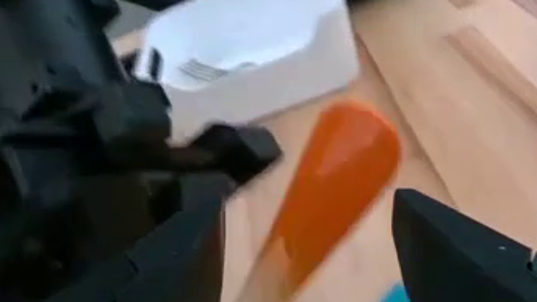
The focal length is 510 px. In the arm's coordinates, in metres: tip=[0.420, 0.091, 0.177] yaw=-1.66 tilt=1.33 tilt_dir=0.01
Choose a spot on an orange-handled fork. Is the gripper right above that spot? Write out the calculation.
Orange-handled fork: pixel (321, 199)
Going straight down, the gripper lands at: (317, 206)
Gap right in the image ≈ 0.002 m
Gap up in the image ≈ -0.001 m
Image right, in the arm's axes = (cos(yaw), sin(yaw)) = (cos(-1.66), sin(-1.66)) = (-0.089, -0.996)
Image up, in the arm's axes = (-sin(yaw), cos(yaw)) = (0.996, -0.089)
Move = gap right · image right + gap up · image up = 0.002 · (-0.089, -0.996) + (-0.001) · (0.996, -0.089) = (-0.001, -0.002) m
New position = tip + move = (0.420, 0.091) + (-0.001, -0.002) = (0.419, 0.089) m
Distance to move = √((-0.001)² + (-0.002)²) = 0.002 m
Lined up (within 0.02 m)? 0.002 < 0.02, so yes
